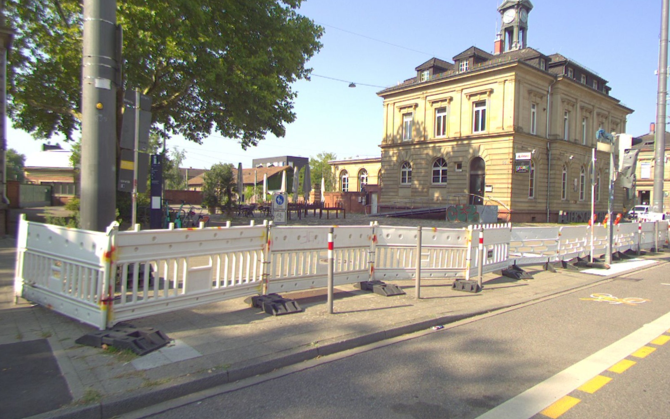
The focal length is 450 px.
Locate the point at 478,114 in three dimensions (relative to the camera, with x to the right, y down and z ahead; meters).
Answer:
(10.30, -6.52, 32.09)

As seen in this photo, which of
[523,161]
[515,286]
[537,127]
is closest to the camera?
[515,286]

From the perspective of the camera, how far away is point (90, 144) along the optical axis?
6.18 m

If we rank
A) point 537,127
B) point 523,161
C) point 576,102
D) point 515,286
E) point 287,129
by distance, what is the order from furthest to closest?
point 576,102 > point 537,127 > point 523,161 > point 287,129 > point 515,286

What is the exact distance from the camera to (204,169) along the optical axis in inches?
2403

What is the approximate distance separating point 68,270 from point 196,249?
1.39 metres

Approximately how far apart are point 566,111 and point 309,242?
32522mm

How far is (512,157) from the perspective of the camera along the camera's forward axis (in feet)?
97.0

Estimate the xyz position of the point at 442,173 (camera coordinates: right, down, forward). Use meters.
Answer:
(8.26, -2.65, 34.38)

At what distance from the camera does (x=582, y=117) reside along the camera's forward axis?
3487 centimetres

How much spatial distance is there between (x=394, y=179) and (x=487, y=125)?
30.3ft

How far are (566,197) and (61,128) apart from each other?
36145 mm

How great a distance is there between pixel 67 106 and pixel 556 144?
3247 centimetres

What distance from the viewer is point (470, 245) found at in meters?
8.52

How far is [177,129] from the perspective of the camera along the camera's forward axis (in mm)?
32876

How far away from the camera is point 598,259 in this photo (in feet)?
40.4

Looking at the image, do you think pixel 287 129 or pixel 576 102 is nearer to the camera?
pixel 287 129

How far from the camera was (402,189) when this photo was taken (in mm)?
37111

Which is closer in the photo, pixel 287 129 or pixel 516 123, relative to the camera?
pixel 287 129

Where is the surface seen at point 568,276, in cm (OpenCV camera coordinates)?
(503, 140, 971)

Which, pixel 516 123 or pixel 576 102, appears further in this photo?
pixel 576 102

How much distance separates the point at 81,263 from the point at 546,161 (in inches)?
1303

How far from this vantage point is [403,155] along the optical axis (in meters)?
36.9
